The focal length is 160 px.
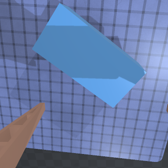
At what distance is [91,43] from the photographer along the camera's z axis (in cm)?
16.3

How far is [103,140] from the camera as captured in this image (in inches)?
10.03

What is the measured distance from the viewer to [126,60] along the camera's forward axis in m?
0.165

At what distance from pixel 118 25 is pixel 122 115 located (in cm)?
12.5

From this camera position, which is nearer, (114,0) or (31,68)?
(114,0)

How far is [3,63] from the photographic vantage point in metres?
0.227

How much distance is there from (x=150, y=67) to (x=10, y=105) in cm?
20.7

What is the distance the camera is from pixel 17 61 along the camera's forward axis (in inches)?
8.82

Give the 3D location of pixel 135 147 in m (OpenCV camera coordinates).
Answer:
(0.081, 0.099, 0.252)

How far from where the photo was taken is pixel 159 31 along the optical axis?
0.190 meters

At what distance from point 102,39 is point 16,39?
0.388ft

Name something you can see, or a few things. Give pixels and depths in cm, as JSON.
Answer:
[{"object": "block", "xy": [88, 56], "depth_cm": 16.8}]

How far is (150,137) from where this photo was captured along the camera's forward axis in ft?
0.797

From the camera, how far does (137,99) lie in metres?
0.223

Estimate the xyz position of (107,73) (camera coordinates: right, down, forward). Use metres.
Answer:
(0.026, -0.011, 0.172)

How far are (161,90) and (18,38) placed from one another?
19.9 centimetres
